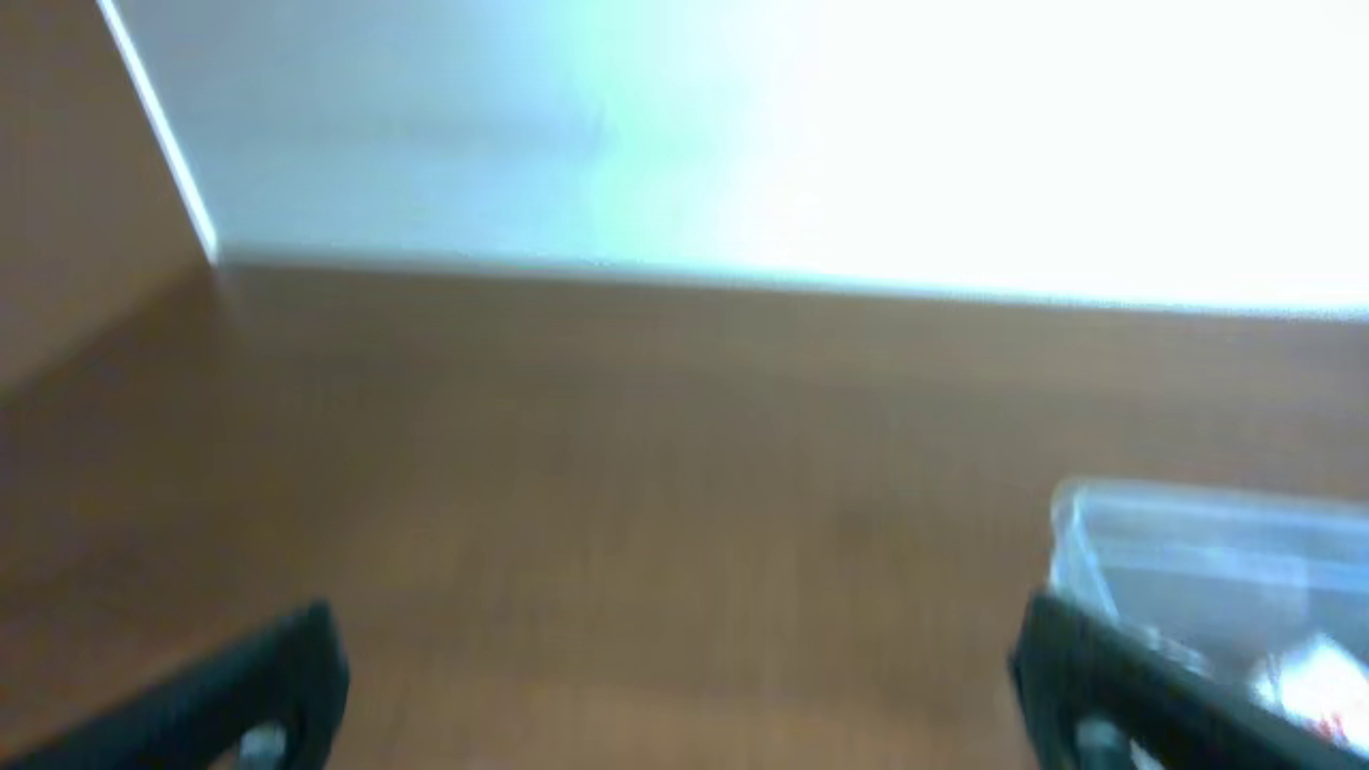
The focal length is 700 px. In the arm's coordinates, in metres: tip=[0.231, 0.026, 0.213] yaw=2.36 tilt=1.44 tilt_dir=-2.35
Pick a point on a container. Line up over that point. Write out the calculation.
Container: at (1224, 570)
Where the gripper would land: below the image
Offset right in the image ≈ 0.233 m
Offset up in the image ≈ 0.143 m
Image right, in the arm's axes = (cos(yaw), sin(yaw)) = (cos(2.36), sin(2.36)) = (-0.710, 0.704)
Image up, in the arm's axes = (-sin(yaw), cos(yaw)) = (-0.704, -0.710)
Move = offset right * image right + offset up * image up = 0.233 * (-0.710, 0.704) + 0.143 * (-0.704, -0.710) = (-0.266, 0.063) m
Goal = tip + move = (0.231, 0.026) + (-0.266, 0.063) = (-0.035, 0.089) m
Length of the move = sqrt((-0.266)^2 + 0.063^2) = 0.273 m
Lined up already (within 0.02 m)? 0.273 >= 0.02, so no
